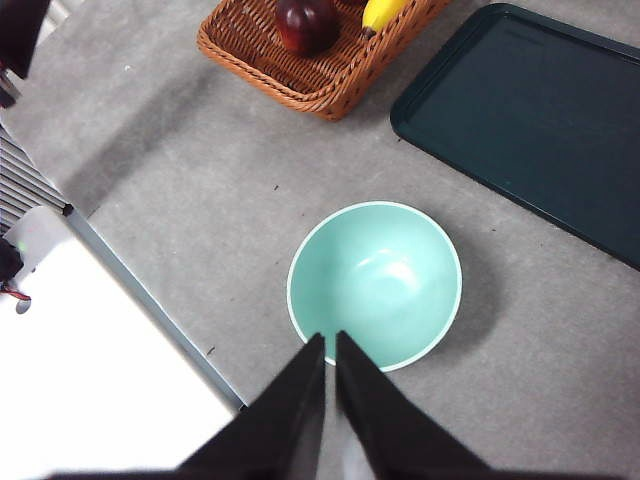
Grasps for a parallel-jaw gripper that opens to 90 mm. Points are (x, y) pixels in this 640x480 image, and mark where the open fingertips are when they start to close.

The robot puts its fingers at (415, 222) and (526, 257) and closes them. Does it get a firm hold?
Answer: No

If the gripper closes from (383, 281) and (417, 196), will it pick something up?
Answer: Yes

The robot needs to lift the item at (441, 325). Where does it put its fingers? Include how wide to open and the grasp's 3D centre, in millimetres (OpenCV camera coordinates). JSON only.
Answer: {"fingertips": [[398, 276], [458, 237]], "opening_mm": 52, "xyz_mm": [73, 13, 329]}

